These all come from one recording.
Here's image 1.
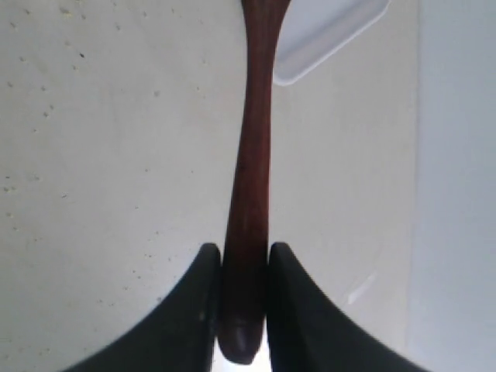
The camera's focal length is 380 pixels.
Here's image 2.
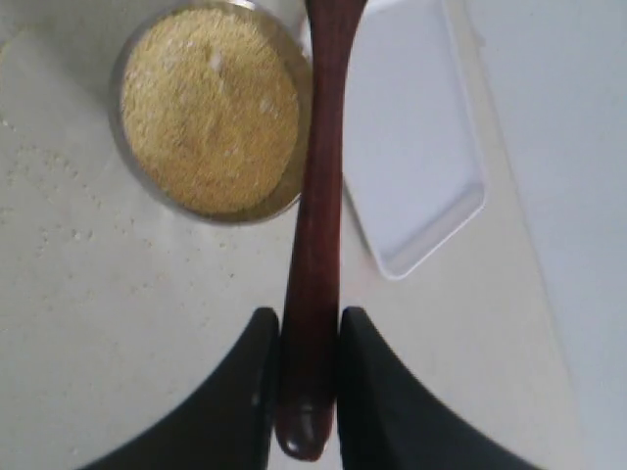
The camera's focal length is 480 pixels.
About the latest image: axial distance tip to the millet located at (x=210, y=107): 8 inches
